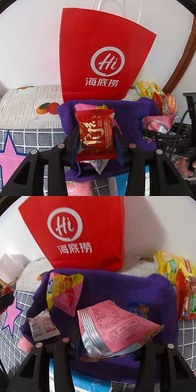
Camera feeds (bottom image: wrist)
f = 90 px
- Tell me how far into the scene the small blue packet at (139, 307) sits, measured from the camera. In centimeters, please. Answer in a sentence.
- The depth of the small blue packet at (139, 307) is 17.2 cm.
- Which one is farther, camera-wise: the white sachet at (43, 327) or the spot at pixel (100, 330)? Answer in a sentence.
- In this photo, of the white sachet at (43, 327) and the spot at pixel (100, 330), the more distant one is the white sachet at (43, 327).
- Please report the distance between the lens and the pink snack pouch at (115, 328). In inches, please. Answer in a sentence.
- The pink snack pouch at (115, 328) appears at a camera distance of 2.5 in.
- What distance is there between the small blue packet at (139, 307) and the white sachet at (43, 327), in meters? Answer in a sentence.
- The small blue packet at (139, 307) and the white sachet at (43, 327) are 0.211 m apart.
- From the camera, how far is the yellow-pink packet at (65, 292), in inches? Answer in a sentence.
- From the viewpoint of this photo, the yellow-pink packet at (65, 292) is 7.4 in away.
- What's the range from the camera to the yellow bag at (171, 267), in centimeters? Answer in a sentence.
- The camera sees the yellow bag at (171, 267) at a depth of 17.4 cm.
